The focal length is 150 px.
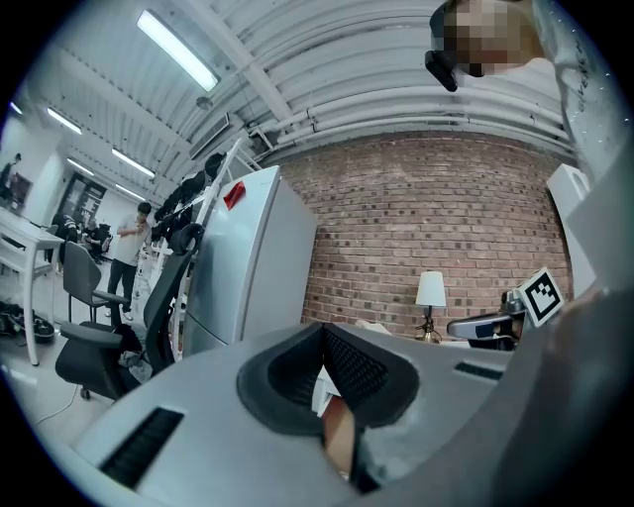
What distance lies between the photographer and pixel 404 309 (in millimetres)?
783

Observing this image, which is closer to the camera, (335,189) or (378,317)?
(378,317)

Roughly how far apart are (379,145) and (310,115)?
2.365ft

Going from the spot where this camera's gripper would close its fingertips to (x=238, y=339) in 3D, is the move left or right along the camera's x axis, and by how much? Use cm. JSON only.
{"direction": "left", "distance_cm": 32.7}

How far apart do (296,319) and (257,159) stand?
2007 mm

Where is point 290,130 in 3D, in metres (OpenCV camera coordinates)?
(-0.334, -1.429, 1.464)

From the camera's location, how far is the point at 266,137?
4.877 feet

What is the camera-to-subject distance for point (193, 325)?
60.2 centimetres

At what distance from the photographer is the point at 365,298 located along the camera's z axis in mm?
897

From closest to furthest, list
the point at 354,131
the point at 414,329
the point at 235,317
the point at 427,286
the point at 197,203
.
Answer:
the point at 235,317
the point at 427,286
the point at 414,329
the point at 197,203
the point at 354,131

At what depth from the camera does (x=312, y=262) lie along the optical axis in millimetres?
1119

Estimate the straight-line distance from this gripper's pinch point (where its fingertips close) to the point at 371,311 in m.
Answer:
0.870

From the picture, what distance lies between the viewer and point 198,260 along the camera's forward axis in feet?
2.390

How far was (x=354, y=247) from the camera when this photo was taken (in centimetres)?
102.5

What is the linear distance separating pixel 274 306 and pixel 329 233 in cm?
66.7

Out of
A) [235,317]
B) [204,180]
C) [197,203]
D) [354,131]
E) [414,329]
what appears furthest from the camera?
[354,131]

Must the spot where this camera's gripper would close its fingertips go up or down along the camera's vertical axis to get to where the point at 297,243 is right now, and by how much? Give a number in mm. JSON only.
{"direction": "up", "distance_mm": 102}

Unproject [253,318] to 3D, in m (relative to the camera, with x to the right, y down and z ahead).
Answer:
(-0.283, 0.289, 0.579)

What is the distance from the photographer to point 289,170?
158.6 cm

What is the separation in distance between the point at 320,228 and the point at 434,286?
86.8 cm

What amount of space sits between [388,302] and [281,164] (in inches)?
73.47

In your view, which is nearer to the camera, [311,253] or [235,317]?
[235,317]

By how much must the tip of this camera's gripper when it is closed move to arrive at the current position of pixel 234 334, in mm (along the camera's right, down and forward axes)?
(-332, 265, 374)

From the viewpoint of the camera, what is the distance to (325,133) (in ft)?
4.212

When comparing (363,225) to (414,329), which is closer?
(414,329)

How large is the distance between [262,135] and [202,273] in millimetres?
1655

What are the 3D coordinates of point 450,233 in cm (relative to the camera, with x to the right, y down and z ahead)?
(84.4, -11.6, 77.9)
